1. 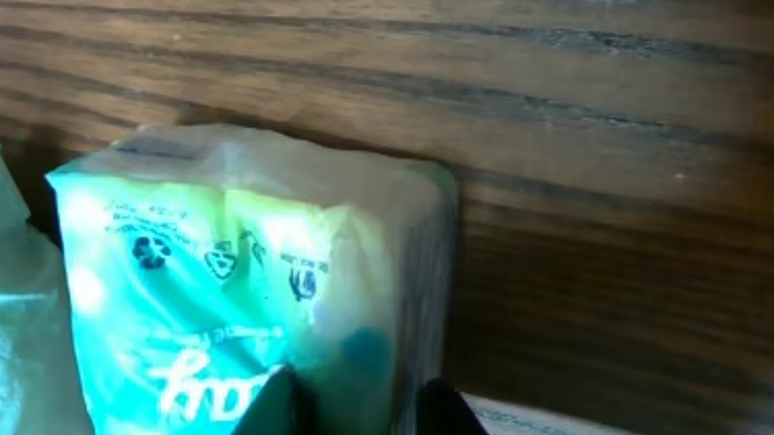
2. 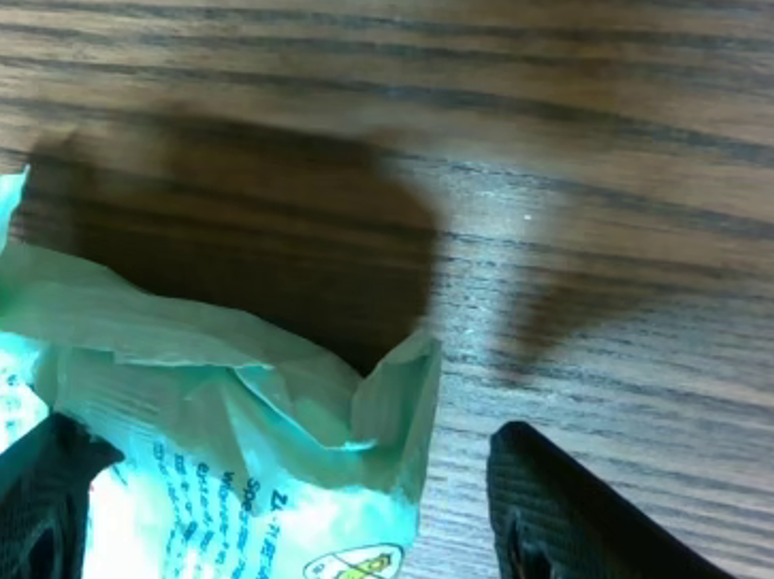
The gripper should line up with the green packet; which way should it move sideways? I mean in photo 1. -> left
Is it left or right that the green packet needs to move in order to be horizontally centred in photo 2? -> right
